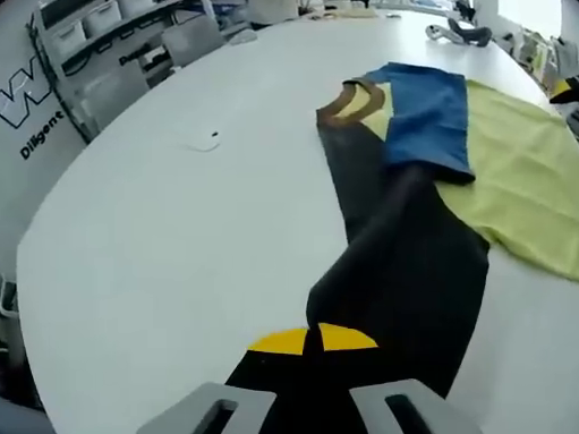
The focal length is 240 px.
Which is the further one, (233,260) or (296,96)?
(296,96)

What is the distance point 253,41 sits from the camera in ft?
2.459

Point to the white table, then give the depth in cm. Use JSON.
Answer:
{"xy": [180, 243], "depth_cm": 20.3}

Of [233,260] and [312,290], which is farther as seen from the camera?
[233,260]

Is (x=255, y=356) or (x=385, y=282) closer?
(x=255, y=356)

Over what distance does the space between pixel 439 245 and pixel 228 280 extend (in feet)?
0.508

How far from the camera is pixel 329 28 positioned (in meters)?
0.684

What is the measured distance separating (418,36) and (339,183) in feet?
2.395

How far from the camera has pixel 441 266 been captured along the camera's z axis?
0.446ft

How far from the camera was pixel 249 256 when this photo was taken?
0.589ft

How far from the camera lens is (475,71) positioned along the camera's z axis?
0.323 metres

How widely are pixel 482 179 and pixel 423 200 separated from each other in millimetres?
81

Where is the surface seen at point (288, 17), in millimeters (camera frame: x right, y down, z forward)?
(-22, -1169, 1055)

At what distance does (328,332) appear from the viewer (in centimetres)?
9.2

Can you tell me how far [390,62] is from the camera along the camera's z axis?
1.125ft

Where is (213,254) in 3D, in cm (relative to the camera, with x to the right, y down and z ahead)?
(-6.2, 3.0, 18.8)

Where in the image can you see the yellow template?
(537, 192)

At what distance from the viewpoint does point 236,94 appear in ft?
1.257

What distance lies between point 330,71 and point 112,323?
477mm
